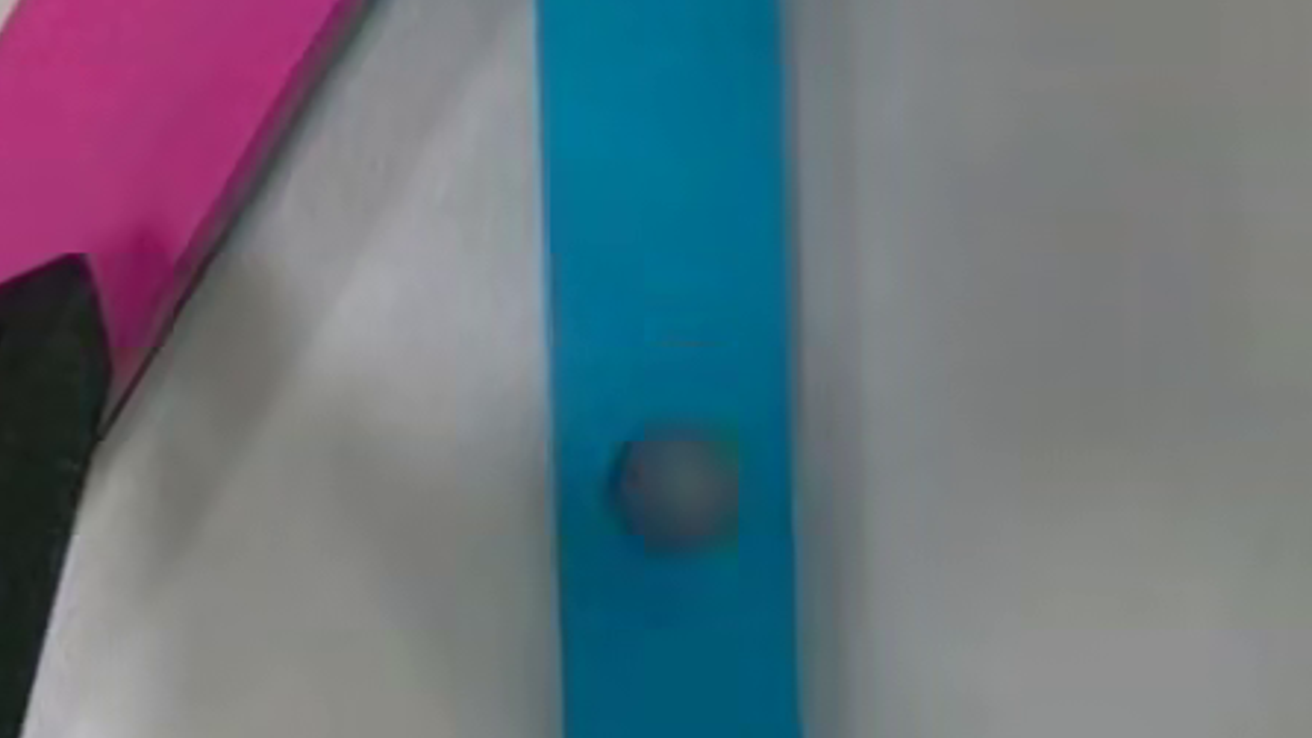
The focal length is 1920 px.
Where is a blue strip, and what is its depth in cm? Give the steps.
Location: (663, 72)
Endpoints: (556, 487), (791, 478)
Size in pixels = sqrt((791 - 556)^2 + (487 - 478)^2) = 235 px
Actual size ≈ 1.7 cm
Depth = focal length * actual size / size in pixels = 1920 * 1.7 / 235 = 13.9 cm
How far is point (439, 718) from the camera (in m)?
0.148
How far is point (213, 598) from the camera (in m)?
0.147
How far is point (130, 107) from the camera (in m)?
0.135
